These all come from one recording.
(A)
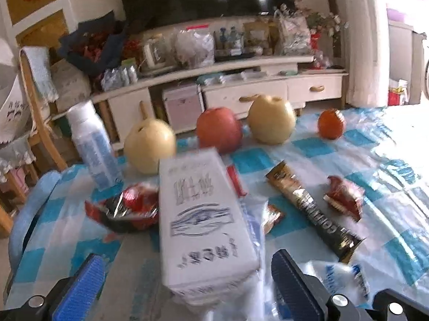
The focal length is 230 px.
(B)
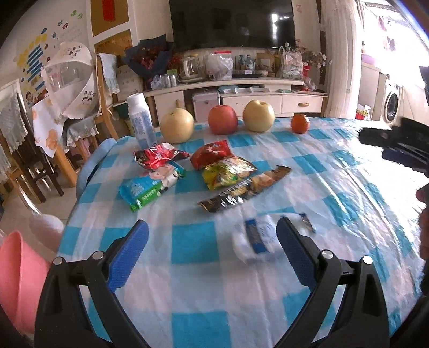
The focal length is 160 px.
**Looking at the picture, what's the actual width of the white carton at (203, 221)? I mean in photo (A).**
I'd say 5.4 centimetres.

